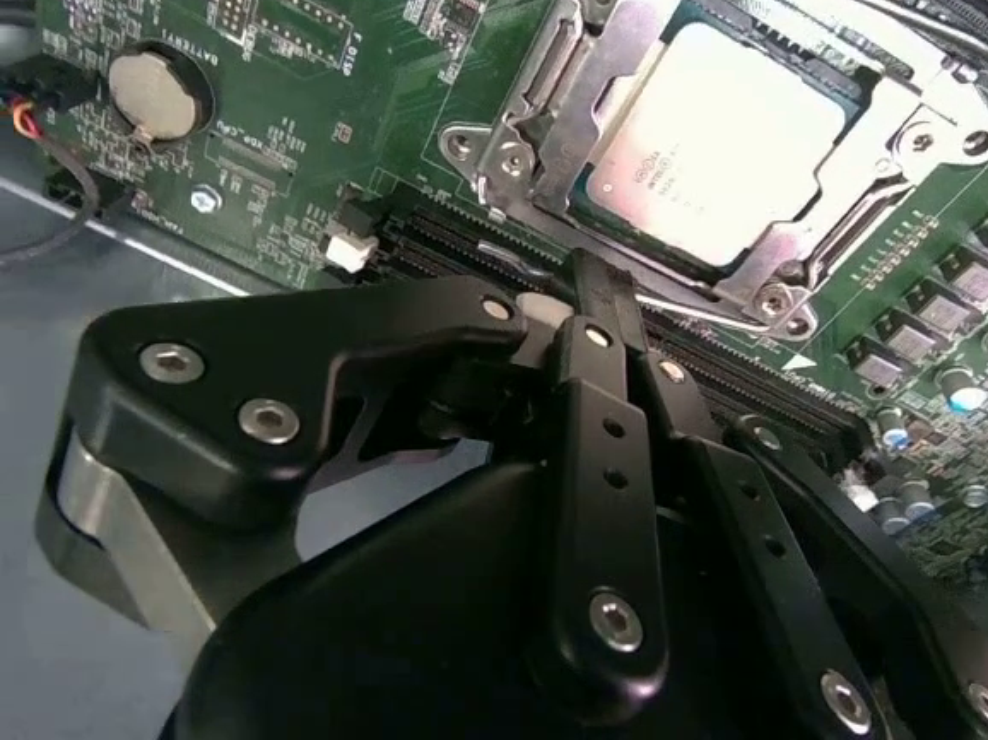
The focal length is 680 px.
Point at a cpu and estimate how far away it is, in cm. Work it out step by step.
Location: (718, 125)
Edges: (660, 241), (772, 60)
Apparent span = sqrt((772 - 660)^2 + (241 - 60)^2) = 213 px
Real span ≈ 4.4 cm
Distance from the camera = focal length * real span / apparent span = 680 * 4.4 / 213 = 14.0 cm
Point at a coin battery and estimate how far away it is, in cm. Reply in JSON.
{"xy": [151, 91], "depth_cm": 15.1}
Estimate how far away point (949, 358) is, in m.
0.173
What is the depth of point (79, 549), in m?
0.077
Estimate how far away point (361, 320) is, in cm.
9.3
